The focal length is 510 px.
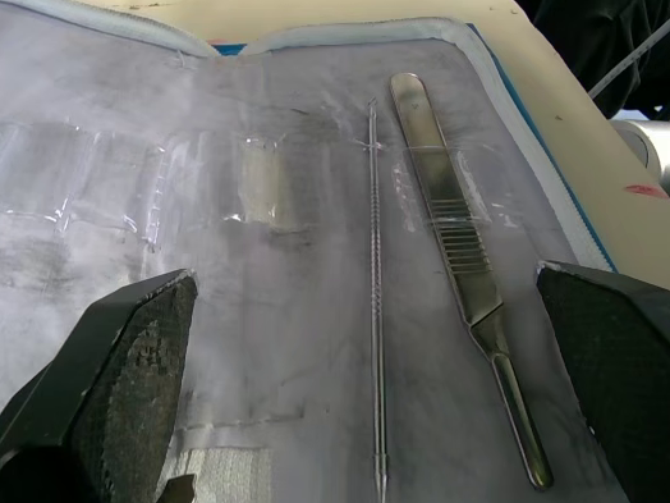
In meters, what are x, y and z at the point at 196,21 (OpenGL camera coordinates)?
(-0.055, 0.091, -0.192)

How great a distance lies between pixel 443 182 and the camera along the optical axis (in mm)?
122

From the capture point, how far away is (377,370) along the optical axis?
0.093 m

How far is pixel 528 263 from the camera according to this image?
0.107 metres

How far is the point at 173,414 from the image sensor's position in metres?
0.084

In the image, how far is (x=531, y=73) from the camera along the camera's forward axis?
0.549 ft

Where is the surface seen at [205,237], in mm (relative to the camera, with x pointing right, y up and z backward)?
(-29, 3, -112)

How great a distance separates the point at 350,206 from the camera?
4.63 inches

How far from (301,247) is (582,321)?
57 millimetres

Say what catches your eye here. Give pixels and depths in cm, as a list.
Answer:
- flat steel handle (459, 257): 10.8 cm
- thin probe (375, 311): 10.1 cm

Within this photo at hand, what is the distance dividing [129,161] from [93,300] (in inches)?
1.57

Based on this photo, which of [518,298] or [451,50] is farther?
[451,50]

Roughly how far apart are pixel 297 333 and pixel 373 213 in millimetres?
34

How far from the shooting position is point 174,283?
8.6 cm

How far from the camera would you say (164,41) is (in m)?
0.161

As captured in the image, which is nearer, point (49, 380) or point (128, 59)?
point (49, 380)

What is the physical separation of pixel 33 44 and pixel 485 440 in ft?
0.583

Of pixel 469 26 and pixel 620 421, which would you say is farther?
pixel 469 26
